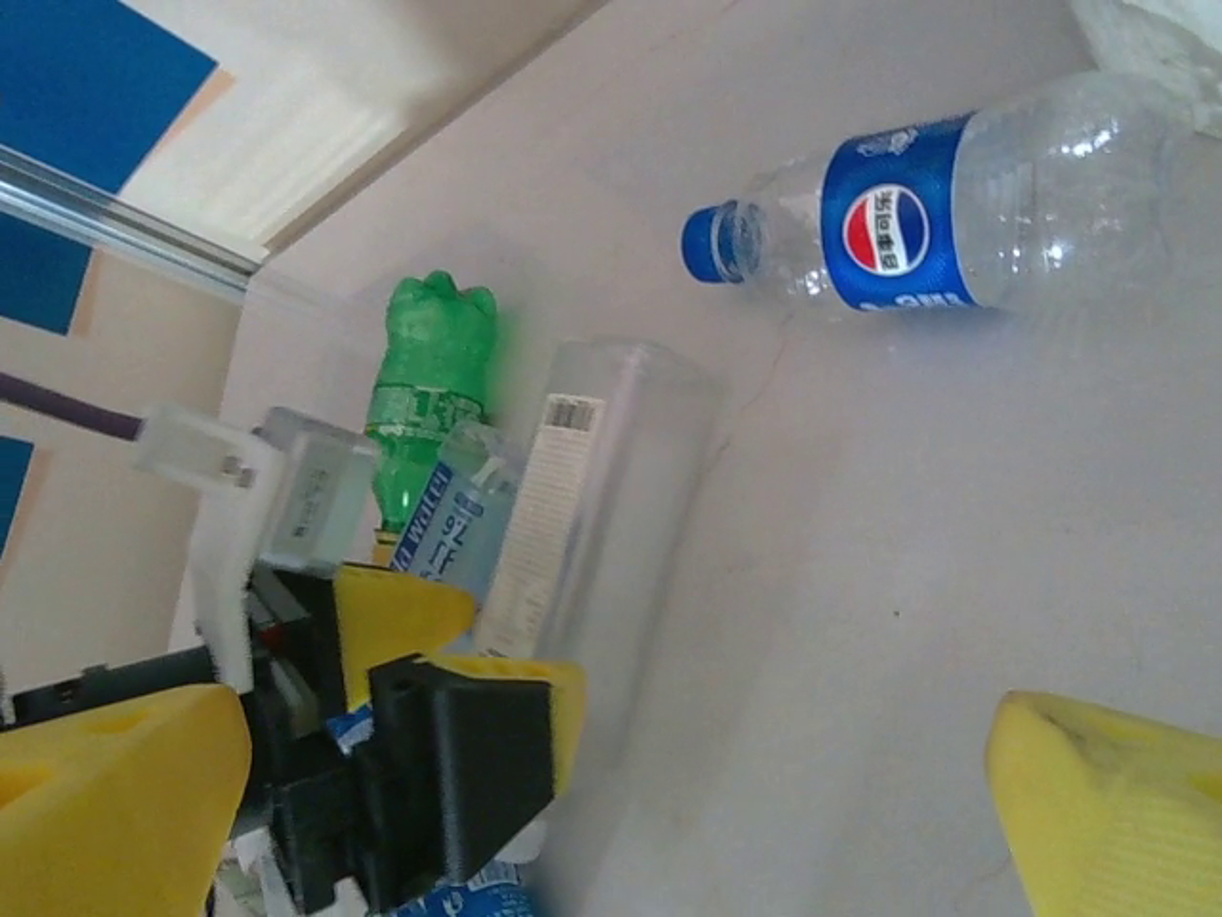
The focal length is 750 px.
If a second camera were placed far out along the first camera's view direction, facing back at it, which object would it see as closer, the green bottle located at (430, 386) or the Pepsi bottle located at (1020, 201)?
the green bottle
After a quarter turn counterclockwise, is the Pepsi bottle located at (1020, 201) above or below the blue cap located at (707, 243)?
above
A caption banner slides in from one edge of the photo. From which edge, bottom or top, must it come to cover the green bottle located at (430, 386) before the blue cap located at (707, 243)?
bottom
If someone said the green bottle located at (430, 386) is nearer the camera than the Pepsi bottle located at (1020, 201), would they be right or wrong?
wrong
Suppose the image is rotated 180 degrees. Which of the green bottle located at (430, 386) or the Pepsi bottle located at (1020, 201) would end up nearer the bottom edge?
the Pepsi bottle
